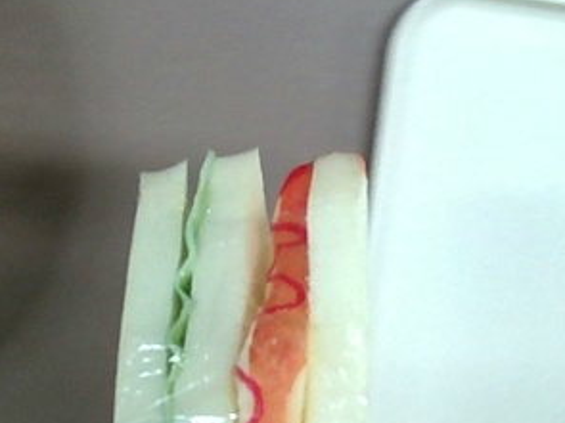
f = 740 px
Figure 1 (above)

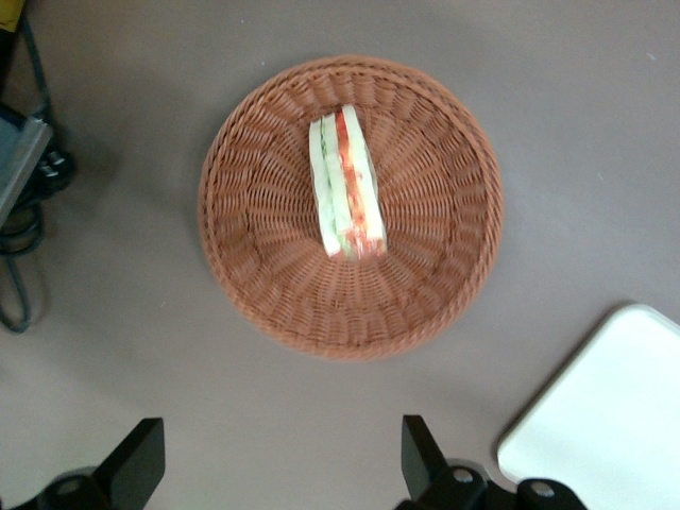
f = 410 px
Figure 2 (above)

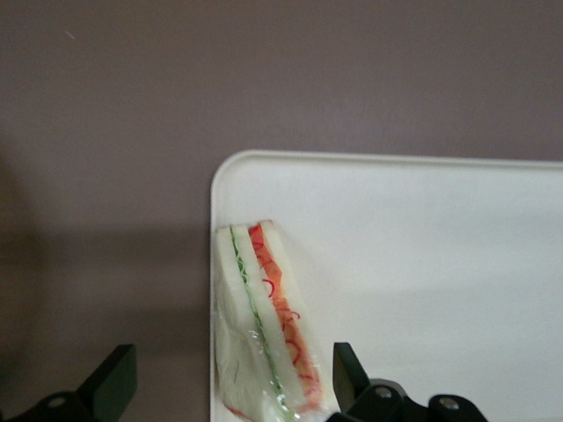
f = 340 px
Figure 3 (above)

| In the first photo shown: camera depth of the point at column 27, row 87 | 33.8 centimeters |
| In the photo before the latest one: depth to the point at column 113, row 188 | 44.5 centimeters |
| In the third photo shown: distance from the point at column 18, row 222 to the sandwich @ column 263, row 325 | 20.7 centimeters |
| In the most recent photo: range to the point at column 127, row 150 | 27.0 centimeters |
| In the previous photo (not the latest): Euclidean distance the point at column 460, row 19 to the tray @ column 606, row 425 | 49.5 centimeters |
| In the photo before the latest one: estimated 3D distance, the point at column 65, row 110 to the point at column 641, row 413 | 73.8 centimeters |
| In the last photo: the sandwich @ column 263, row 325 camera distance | 24.0 centimeters |
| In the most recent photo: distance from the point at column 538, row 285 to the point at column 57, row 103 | 44.3 centimeters |
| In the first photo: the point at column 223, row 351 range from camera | 12.4 centimeters |
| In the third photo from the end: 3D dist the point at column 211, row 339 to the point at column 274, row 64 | 23.2 centimeters |
